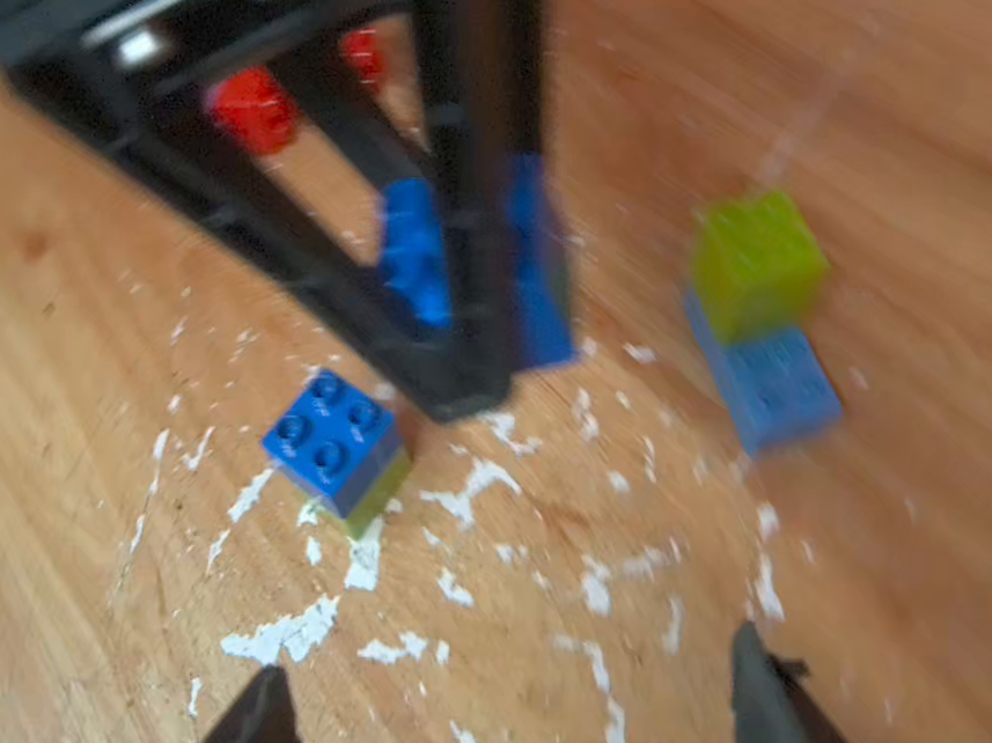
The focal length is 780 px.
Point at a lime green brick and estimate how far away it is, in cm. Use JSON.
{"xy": [762, 264], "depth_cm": 27.0}
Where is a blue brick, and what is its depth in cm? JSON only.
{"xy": [777, 395], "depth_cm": 27.4}
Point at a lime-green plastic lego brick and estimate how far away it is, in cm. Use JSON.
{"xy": [398, 466], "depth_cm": 27.2}
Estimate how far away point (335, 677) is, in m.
0.248
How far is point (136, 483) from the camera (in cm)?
28.8
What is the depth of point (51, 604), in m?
0.265
